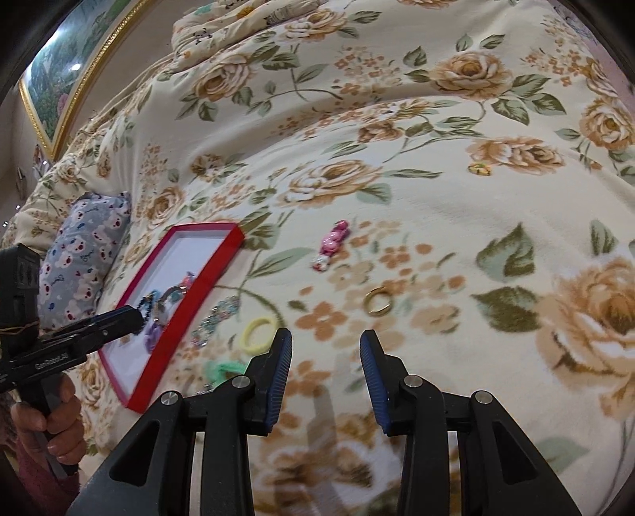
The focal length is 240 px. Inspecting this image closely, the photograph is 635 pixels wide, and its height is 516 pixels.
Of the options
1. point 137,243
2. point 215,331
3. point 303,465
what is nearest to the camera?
point 303,465

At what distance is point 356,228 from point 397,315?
0.11m

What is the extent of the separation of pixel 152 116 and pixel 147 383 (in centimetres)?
69.2

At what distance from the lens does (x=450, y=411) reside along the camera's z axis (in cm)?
6.4

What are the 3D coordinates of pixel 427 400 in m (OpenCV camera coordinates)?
(0.034, 0.042, 0.067)

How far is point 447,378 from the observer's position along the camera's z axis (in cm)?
12.3

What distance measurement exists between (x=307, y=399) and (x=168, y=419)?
0.364 ft

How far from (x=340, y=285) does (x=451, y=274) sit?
0.311ft

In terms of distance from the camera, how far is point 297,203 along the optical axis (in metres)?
0.33

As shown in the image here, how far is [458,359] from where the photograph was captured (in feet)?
0.42

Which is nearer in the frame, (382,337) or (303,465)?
(303,465)

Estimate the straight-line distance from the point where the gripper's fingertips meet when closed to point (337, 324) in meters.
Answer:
0.06

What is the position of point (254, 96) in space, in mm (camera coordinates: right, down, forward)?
(-159, -415, 451)

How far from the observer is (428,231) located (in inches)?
8.15

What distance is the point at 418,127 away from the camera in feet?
1.14

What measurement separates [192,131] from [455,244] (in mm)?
654

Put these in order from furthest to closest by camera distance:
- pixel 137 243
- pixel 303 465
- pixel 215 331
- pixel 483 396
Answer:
pixel 137 243 → pixel 215 331 → pixel 303 465 → pixel 483 396

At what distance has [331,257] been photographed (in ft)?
0.79

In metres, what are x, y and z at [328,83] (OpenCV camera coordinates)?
(0.014, -0.411, 0.417)

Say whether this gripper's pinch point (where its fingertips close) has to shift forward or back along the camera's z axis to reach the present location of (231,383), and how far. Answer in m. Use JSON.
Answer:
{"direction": "back", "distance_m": 0.056}

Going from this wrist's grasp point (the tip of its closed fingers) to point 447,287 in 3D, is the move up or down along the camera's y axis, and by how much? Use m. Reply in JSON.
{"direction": "up", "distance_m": 0.025}

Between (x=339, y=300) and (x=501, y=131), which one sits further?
(x=501, y=131)

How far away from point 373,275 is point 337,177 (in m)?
0.18

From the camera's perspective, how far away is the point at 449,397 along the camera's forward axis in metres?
0.07

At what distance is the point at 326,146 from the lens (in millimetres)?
415

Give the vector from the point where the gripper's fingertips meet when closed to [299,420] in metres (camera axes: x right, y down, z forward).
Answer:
(-0.016, 0.060, 0.009)

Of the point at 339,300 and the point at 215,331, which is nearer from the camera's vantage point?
the point at 339,300
